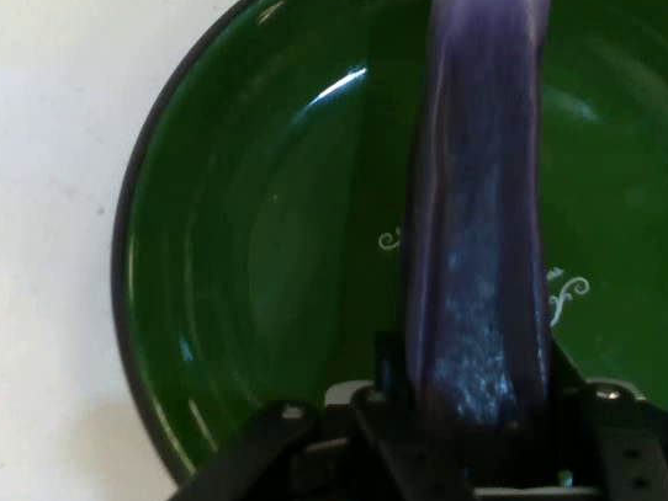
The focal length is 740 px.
camera to the green plate at pixel <240, 255> distance pls
[A] 25.2cm [B] 37.7cm
[A] 25.2cm
What's the distance to the purple aubergine at pixel <480, 192> from the camera position?
[A] 33.6cm [B] 7.4cm [C] 15.7cm [D] 71.8cm
[C] 15.7cm
Tell which is farther away: pixel <481, 197> or pixel <581, 218>.
[A] pixel <481, 197> [B] pixel <581, 218>
[B] pixel <581, 218>
Assess if pixel <503, 122> is at a larger distance from the camera than pixel <552, 197>.
[A] Yes [B] No
[B] No
I'm wondering how far the purple aubergine at pixel <480, 192> is from the green plate at pixel <240, 255>.
[A] 21.1cm [B] 38.8cm [C] 11.4cm [D] 6.2cm
[C] 11.4cm
Which has more distance from the camera: pixel <475, 64> or pixel <211, 302>?
[A] pixel <211, 302> [B] pixel <475, 64>
[A] pixel <211, 302>
Could you estimate how far pixel <272, 76> is from the camera?
[A] 6.8cm [B] 10.5cm [C] 16.4cm [D] 25.6cm
[D] 25.6cm
